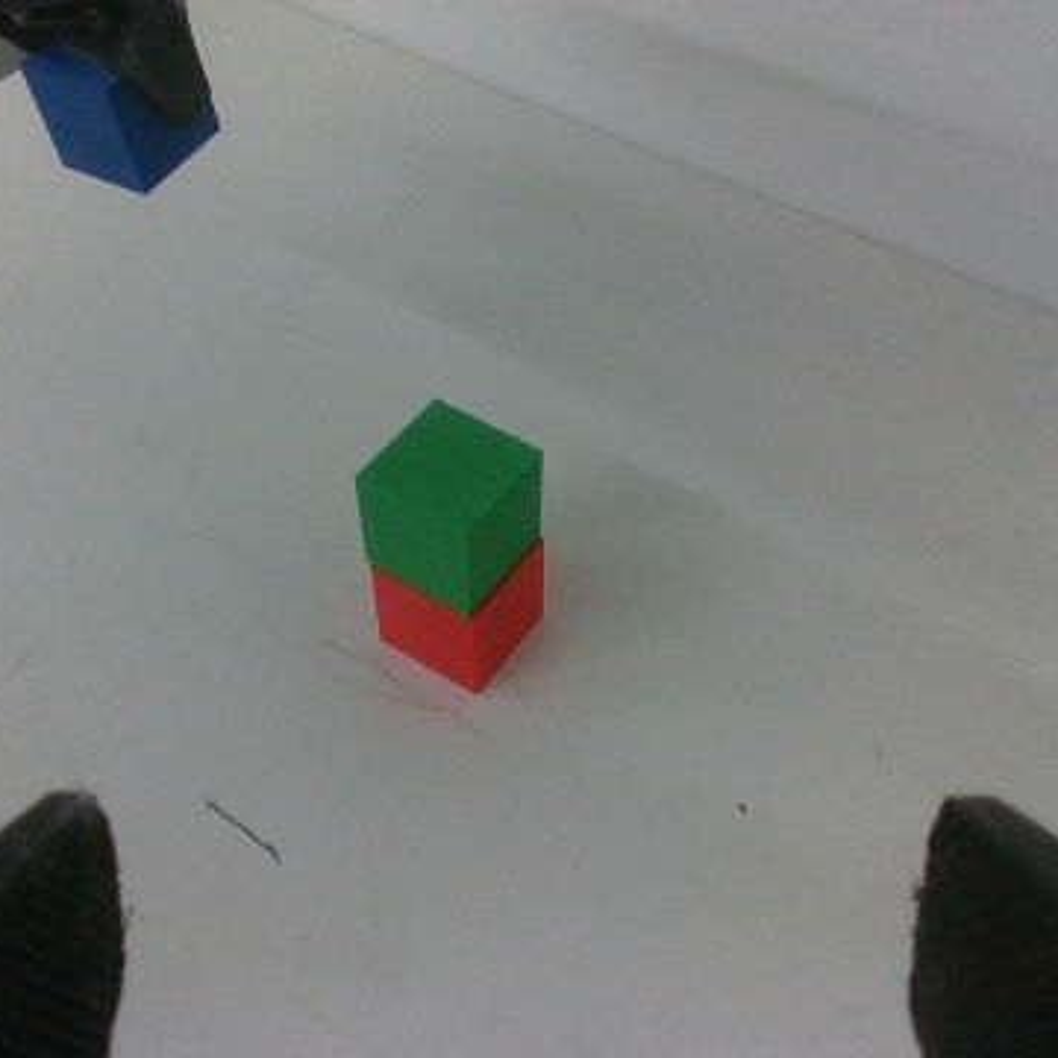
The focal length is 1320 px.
If this photo were rotated 180 degrees, which would then sit nearer the top edge, the green cube seen at x=454, y=480 or the blue cube seen at x=119, y=145? Answer: the green cube
If this photo is mirrored horizontally, which side of the green cube seen at x=454, y=480 will the blue cube seen at x=119, y=145 be on, right or left? Answer: right
If the robot pushed the blue cube seen at x=119, y=145 sideways toward the green cube seen at x=454, y=480, would it push to the left or right, as seen by the camera? Answer: right
